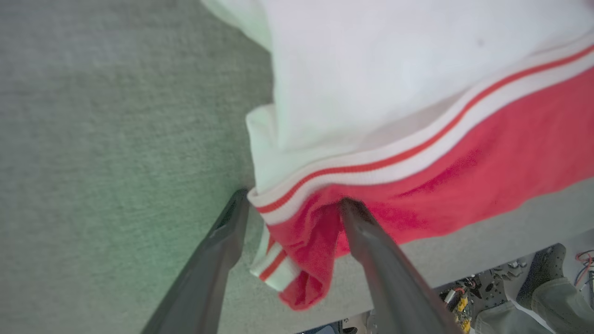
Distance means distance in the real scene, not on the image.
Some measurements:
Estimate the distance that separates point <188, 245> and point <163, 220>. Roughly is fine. 16 millimeters.
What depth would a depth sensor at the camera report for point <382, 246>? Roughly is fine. 70 millimeters.
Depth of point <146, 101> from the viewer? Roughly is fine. 75 millimeters.
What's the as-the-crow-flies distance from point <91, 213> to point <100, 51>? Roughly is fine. 59 millimeters.
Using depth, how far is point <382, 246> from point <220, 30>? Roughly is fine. 86 millimeters.
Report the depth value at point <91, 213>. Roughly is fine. 84 millimeters.
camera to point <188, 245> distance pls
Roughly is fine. 97 millimeters.
